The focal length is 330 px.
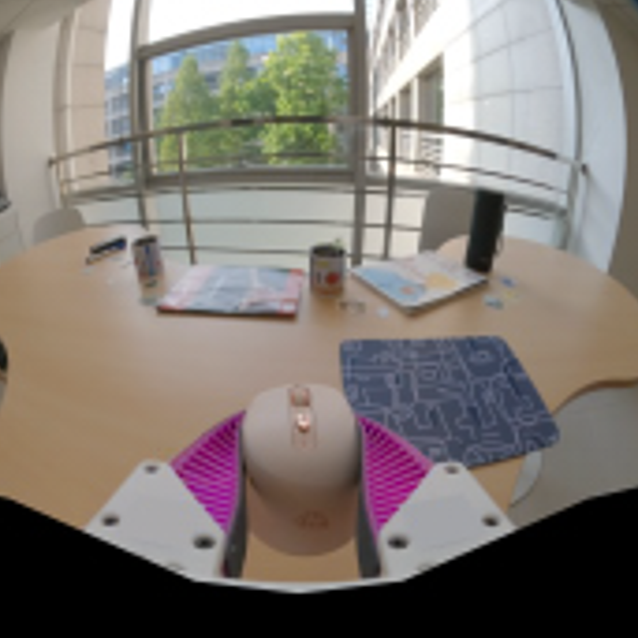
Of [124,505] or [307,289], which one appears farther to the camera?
[307,289]

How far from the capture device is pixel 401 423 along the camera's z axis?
0.383 meters

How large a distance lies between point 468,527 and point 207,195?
7.314ft

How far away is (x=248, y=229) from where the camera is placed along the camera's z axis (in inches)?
81.09

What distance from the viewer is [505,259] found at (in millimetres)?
867

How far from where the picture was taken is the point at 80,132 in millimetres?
1936

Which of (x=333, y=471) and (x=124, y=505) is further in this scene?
(x=333, y=471)

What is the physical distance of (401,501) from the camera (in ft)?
0.282

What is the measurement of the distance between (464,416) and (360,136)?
1.744m

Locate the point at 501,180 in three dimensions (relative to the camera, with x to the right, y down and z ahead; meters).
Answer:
(1.231, -0.884, 1.772)

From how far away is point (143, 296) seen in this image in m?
0.643

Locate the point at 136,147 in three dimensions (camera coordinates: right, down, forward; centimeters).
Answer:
(-128.3, -120.1, 180.5)

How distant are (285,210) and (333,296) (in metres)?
1.486

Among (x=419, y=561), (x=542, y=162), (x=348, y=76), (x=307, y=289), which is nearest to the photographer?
(x=419, y=561)

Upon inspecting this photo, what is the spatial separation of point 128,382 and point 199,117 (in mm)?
1957

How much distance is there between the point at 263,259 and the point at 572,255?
5.996 feet

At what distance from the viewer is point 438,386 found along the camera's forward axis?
0.436m

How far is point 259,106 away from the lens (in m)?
1.643

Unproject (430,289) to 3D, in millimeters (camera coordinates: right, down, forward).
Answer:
(239, -61, 666)

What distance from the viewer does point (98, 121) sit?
198.1 cm

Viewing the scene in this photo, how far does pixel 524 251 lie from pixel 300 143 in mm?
1418

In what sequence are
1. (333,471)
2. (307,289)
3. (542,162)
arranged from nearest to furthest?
1. (333,471)
2. (307,289)
3. (542,162)

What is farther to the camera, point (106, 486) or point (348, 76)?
point (348, 76)
